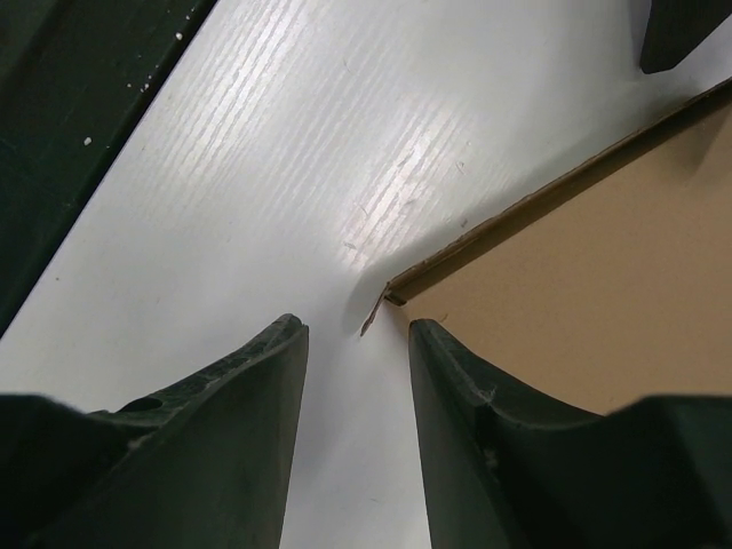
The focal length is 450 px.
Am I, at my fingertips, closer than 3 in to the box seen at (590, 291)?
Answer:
no
